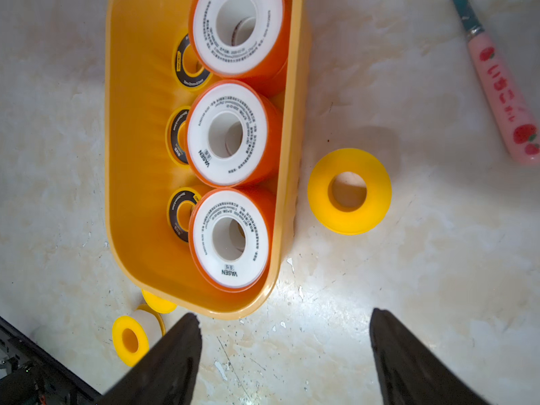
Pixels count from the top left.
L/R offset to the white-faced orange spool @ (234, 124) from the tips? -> It's 4.2 cm to the left.
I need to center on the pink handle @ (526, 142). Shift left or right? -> The answer is right.
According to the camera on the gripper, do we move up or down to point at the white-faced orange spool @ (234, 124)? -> Up, in the camera frame.
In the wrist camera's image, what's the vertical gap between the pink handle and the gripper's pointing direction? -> About 5.4 cm up.
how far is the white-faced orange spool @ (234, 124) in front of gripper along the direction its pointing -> About 11.7 cm along the axis.
